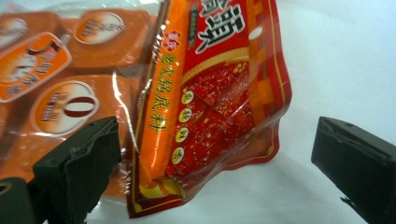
By my estimate, pixel (351, 69) is 14.7 centimetres from the camera.
Seen from the camera, the orange packet at (60, 70) lies at a depth of 12.8 centimetres.
Comparing pixel (224, 152) with pixel (176, 82), the object at greater depth is pixel (176, 82).
From the viewpoint of this photo, pixel (294, 94) is 14.1 centimetres away.
